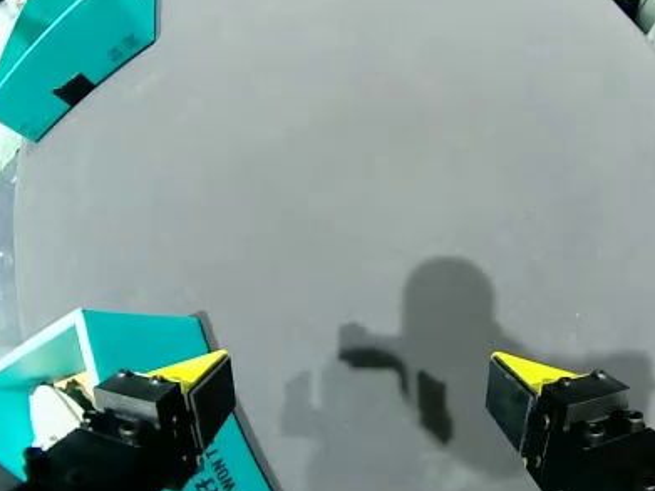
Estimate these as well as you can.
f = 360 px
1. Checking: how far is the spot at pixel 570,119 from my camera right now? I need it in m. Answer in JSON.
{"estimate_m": 0.267}
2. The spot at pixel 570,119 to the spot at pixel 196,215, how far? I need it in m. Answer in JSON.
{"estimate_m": 0.379}
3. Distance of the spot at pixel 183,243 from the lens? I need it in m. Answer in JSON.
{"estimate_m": 0.333}
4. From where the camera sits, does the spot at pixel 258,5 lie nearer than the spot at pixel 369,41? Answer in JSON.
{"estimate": false}
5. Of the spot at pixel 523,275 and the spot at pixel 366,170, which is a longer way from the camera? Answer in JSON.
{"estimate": "spot at pixel 366,170"}
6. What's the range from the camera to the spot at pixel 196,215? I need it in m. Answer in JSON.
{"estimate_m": 0.335}
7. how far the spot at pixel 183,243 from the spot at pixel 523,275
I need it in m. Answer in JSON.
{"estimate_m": 0.313}
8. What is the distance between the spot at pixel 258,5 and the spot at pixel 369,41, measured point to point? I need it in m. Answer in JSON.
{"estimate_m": 0.175}
